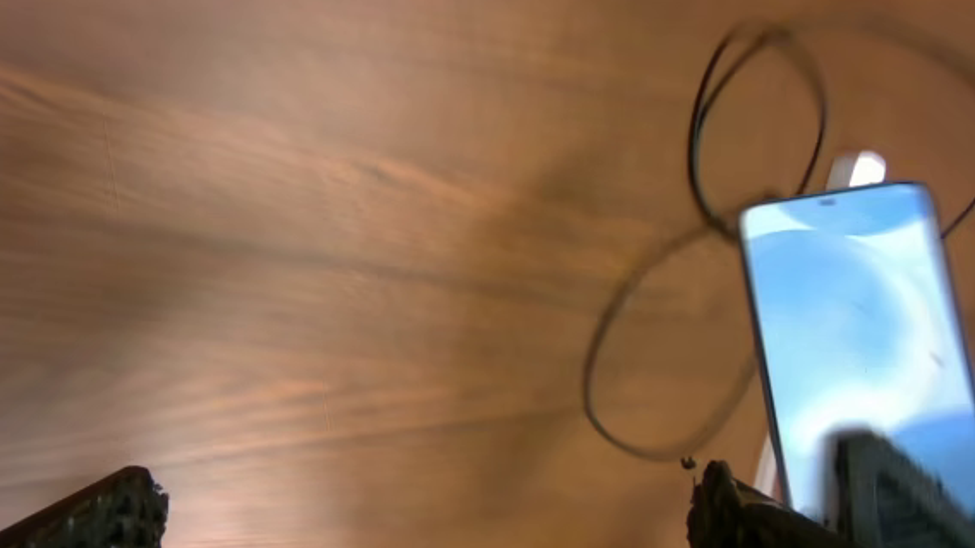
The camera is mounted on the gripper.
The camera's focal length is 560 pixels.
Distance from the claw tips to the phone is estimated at 0.236 meters.
